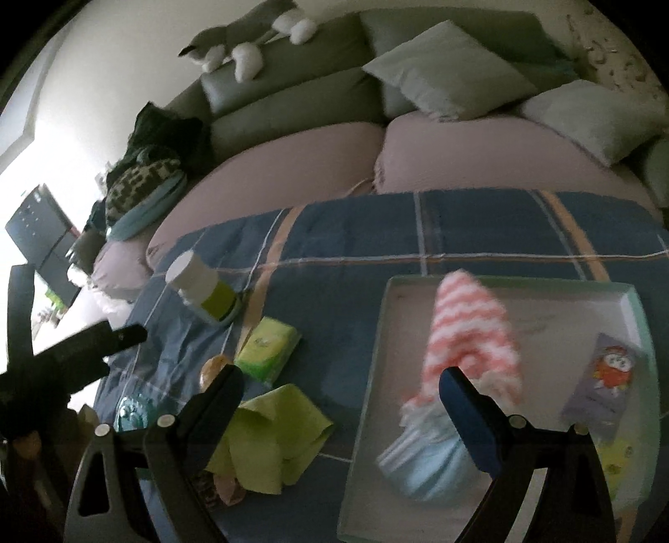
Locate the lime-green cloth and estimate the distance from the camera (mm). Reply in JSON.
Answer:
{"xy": [276, 435], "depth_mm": 190}

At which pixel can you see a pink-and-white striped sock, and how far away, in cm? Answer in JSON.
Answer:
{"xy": [468, 334], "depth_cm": 16.1}

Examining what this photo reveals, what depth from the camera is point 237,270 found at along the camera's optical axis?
1.234ft

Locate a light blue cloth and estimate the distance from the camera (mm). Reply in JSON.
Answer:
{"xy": [422, 460], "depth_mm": 142}

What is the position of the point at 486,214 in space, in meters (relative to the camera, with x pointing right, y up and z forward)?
(0.201, 0.110, 0.298)

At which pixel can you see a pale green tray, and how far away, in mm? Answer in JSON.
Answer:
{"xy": [376, 376], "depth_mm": 210}

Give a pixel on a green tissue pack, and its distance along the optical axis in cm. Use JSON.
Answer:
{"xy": [268, 347], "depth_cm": 24.6}

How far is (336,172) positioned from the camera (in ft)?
1.690

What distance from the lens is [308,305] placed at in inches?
11.38

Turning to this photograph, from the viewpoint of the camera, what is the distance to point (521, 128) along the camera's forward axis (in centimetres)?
41.6

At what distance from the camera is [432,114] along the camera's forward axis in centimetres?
55.0

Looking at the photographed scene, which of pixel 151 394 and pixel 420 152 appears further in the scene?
pixel 420 152

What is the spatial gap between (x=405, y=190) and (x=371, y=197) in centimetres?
7.7

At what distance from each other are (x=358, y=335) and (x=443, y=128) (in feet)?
1.863

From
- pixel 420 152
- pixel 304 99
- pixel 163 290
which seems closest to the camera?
pixel 163 290

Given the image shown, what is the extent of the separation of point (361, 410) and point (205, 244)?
1.431ft

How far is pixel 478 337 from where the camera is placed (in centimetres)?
15.8

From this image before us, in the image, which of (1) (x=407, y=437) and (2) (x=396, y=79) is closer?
(1) (x=407, y=437)

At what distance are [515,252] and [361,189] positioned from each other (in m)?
0.323

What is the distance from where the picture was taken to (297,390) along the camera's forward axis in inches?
8.91

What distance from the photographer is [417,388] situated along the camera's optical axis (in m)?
0.200

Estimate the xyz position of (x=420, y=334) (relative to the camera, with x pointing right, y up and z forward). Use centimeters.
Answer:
(7.5, -3.7, 22.7)
